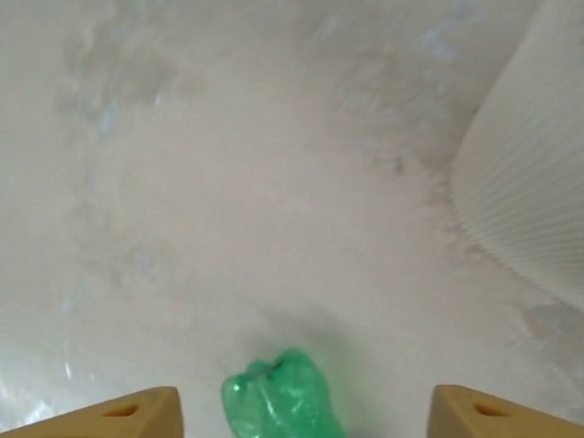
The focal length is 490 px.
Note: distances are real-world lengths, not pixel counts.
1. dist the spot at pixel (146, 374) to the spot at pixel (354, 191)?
19.0 centimeters
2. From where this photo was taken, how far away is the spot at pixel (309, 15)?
37.3 centimeters
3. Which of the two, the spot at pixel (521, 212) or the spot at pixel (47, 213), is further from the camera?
the spot at pixel (47, 213)
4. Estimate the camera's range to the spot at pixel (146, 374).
32.8 centimeters
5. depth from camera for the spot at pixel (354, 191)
34.6 centimeters
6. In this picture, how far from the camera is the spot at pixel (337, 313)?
33.1 centimeters
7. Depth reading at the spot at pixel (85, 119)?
36.4 centimeters
